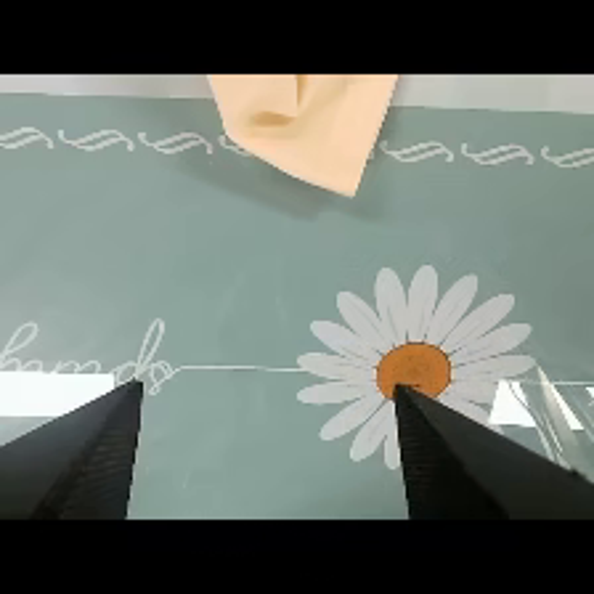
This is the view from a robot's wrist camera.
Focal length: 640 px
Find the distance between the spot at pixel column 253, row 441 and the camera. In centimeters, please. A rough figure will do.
approximately 35 centimeters
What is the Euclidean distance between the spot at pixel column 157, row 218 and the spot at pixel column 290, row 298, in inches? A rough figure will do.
approximately 3 inches
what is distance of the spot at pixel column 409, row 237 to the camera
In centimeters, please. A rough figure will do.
approximately 30 centimeters
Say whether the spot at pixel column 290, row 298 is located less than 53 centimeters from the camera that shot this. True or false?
true
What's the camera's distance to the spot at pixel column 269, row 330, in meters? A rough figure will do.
approximately 0.32 meters
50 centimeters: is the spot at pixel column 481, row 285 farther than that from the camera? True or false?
false
